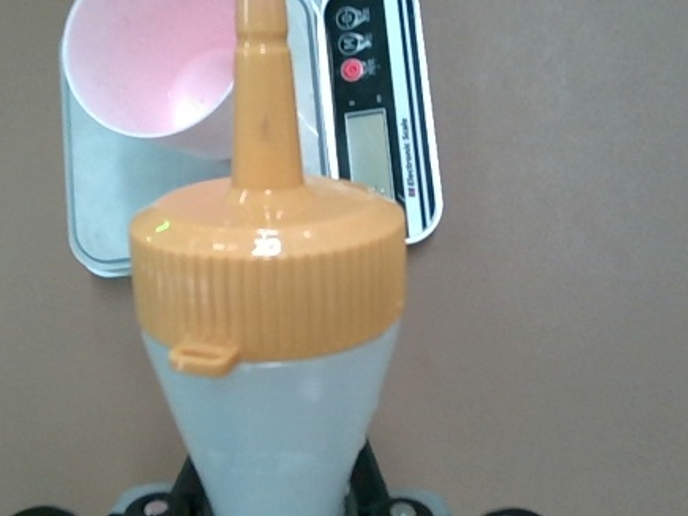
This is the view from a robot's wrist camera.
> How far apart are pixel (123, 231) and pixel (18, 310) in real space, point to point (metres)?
0.107 m
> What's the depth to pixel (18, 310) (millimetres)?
369 mm
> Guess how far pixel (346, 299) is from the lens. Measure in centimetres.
9.3 cm
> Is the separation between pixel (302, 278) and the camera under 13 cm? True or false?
true
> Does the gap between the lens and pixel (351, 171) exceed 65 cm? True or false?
false
